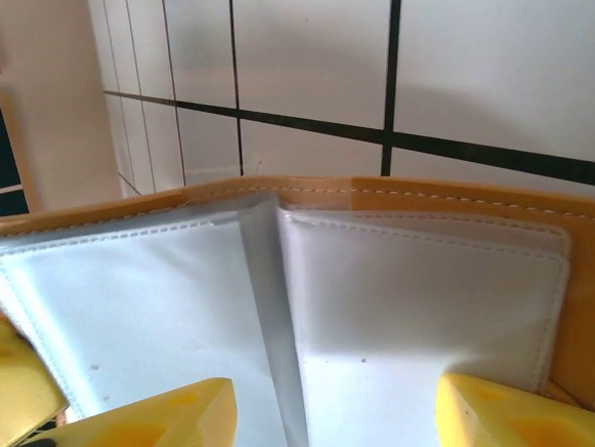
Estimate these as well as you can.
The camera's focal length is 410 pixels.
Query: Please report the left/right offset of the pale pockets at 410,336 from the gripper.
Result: 0.015 metres to the right.
